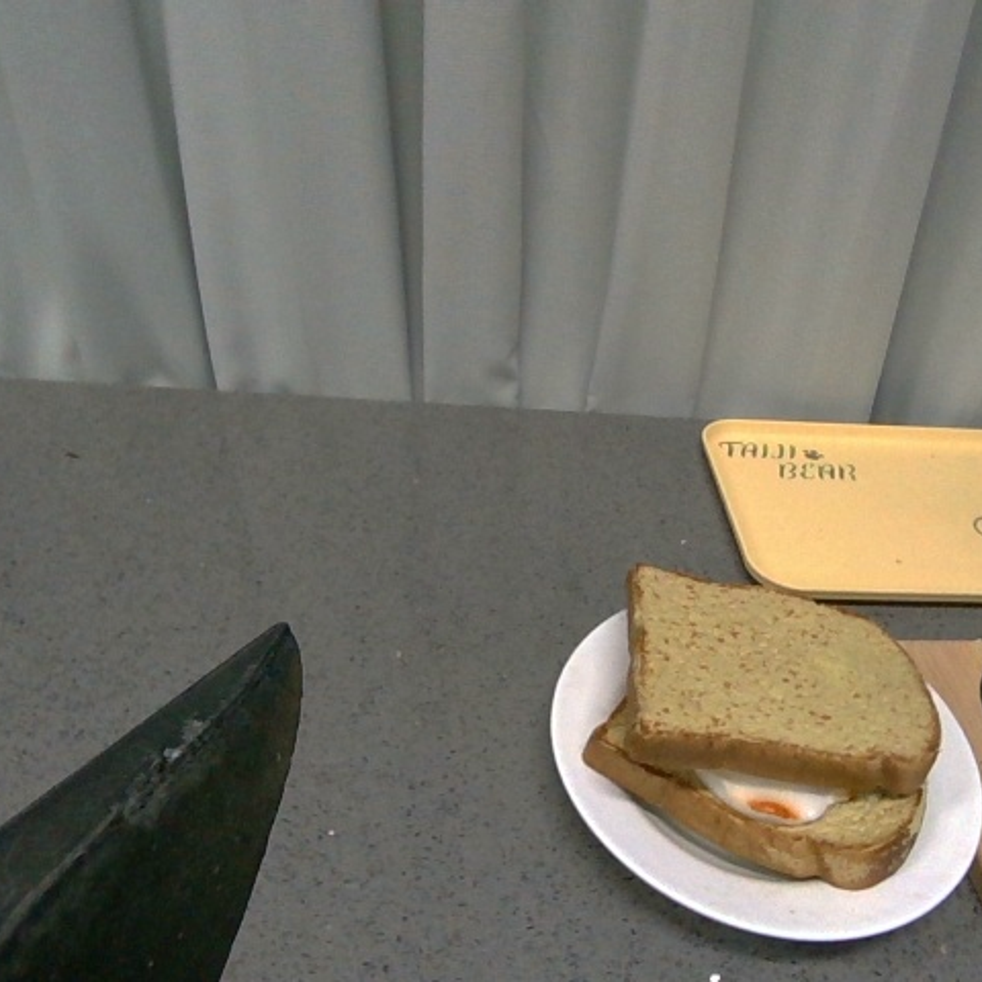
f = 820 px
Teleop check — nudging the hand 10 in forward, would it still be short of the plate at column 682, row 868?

no

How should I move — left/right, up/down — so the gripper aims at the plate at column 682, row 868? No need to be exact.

2 in right and 9 in down

